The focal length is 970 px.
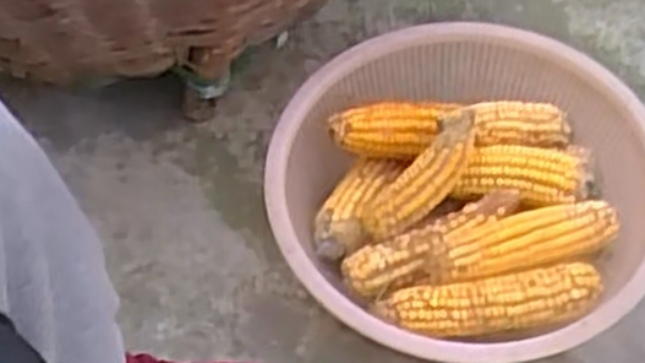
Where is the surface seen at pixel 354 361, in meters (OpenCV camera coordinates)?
(0.024, 0.135, 0.724)

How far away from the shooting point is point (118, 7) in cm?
66.9

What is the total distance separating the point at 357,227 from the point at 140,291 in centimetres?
18.3

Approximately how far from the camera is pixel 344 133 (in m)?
0.73

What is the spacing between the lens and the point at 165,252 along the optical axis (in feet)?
2.57

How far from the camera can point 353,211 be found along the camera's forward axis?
73.7 centimetres

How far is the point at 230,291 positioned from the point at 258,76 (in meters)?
0.21

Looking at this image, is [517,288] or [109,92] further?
[109,92]

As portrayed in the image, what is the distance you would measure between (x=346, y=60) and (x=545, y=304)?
24.5cm

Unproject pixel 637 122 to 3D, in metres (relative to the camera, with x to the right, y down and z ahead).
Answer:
(0.231, -0.043, 0.714)

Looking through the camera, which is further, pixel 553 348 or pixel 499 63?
pixel 499 63

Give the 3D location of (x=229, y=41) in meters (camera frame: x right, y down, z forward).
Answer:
(-0.072, -0.108, 0.746)

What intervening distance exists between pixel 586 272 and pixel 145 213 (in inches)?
13.97

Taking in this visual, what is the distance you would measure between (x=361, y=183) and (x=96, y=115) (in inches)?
10.16

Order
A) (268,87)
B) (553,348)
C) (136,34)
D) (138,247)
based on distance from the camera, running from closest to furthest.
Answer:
1. (553,348)
2. (136,34)
3. (138,247)
4. (268,87)

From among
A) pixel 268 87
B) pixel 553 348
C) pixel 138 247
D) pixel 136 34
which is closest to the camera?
pixel 553 348

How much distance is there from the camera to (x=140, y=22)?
0.69 m

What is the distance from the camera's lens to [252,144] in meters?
0.83

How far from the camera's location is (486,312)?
661 millimetres

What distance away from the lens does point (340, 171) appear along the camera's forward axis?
0.78 meters

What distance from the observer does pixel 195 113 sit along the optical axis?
0.83 m

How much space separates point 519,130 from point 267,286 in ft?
0.75

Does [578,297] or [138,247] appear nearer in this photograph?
[578,297]
